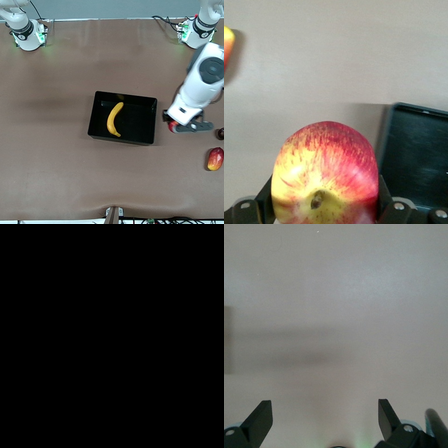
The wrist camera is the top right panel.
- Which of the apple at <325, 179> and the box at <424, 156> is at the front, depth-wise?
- The apple.
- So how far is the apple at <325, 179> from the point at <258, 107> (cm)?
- Roughly 33.9cm.
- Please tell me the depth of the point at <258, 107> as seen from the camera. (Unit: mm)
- Roughly 424mm.
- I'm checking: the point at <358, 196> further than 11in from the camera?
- No.
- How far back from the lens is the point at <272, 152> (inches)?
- Roughly 17.0in.
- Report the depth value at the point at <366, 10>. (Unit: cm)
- Roughly 39.3cm.
